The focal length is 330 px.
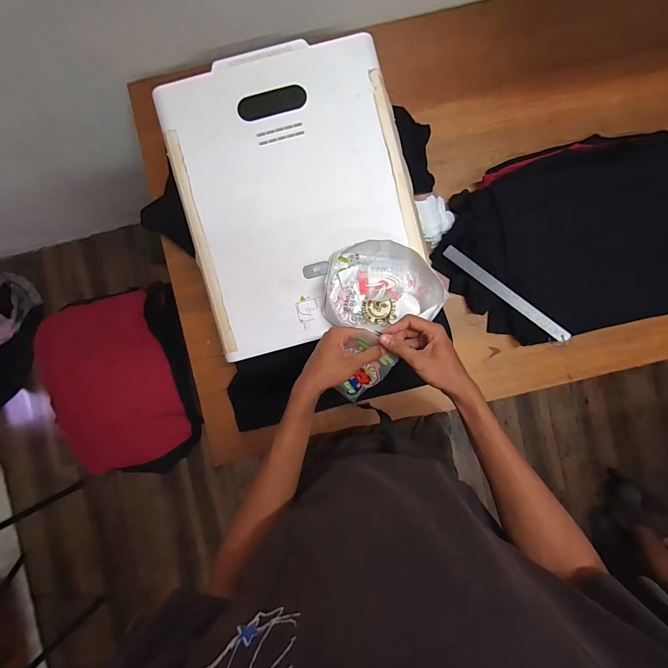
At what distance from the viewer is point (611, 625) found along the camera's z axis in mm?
249

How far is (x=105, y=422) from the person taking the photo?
917 mm

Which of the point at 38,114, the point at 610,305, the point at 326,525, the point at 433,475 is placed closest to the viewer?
the point at 326,525

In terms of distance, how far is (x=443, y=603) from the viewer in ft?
0.738

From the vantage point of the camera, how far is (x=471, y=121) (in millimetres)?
760

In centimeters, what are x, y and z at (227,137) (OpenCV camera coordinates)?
(-18.9, -34.9, 58.6)

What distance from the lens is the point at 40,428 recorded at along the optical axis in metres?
1.604

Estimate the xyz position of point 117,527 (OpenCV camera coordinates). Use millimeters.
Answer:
(-1041, 929, 1589)

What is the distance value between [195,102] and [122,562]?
6.475 ft

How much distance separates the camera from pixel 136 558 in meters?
1.605

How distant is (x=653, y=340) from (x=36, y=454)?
2394 millimetres

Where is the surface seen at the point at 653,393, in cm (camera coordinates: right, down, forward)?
(149.0, 27.5, 154.2)

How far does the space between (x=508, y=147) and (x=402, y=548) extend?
2.767 feet

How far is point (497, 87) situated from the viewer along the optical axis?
773mm

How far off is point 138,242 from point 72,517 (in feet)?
4.355

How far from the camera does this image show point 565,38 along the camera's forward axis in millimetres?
786

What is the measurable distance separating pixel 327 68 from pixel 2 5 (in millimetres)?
1369

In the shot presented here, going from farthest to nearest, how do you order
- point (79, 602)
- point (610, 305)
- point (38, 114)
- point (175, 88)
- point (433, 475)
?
1. point (79, 602)
2. point (38, 114)
3. point (610, 305)
4. point (175, 88)
5. point (433, 475)

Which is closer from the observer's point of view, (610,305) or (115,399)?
(610,305)

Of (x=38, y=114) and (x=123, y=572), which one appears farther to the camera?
(x=123, y=572)

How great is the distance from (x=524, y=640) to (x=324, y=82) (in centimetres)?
74.8

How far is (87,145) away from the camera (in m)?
1.527

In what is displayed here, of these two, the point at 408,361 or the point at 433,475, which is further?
the point at 408,361
